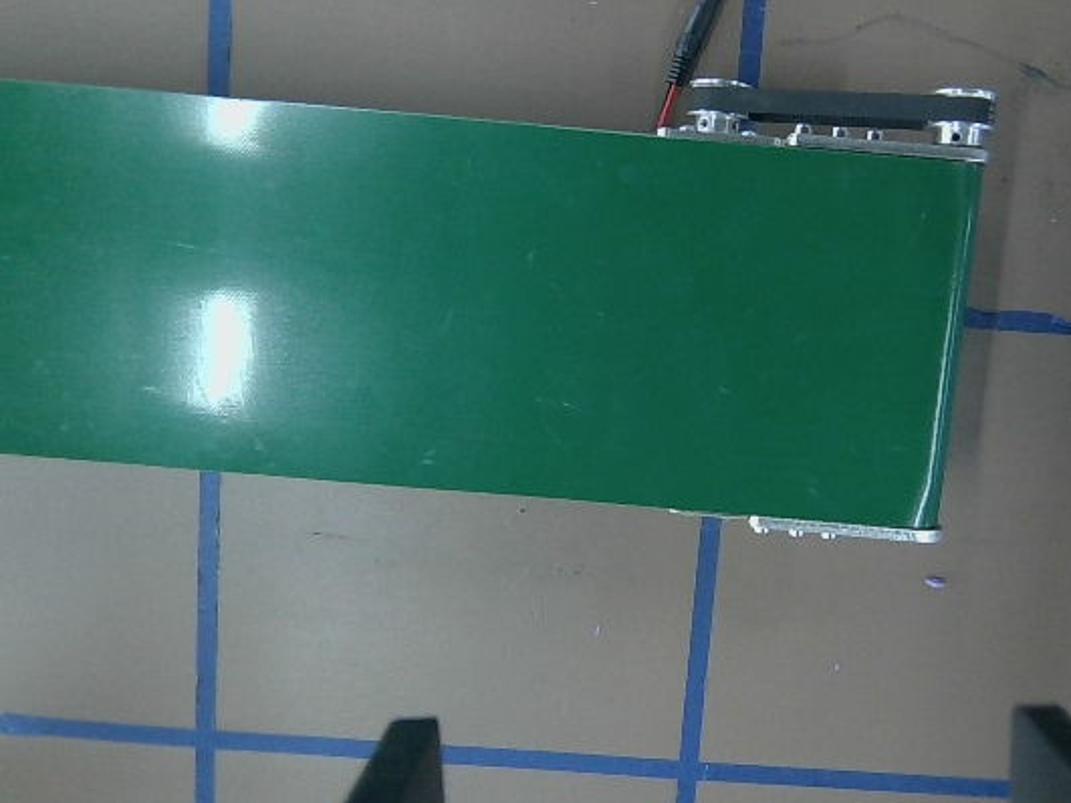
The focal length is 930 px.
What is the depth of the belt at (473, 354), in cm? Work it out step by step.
Actual size ≈ 14.7 cm
Edge pixels: (463, 488), (491, 124)
Size in the image = √((491 - 463)² + (488 - 124)²) = 365 px
Distance = focal length · actual size / size in the image = 930 · 14.7 / 365 = 37.5 cm
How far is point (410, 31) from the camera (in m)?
0.42
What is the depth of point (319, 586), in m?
0.46
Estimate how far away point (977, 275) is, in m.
0.44
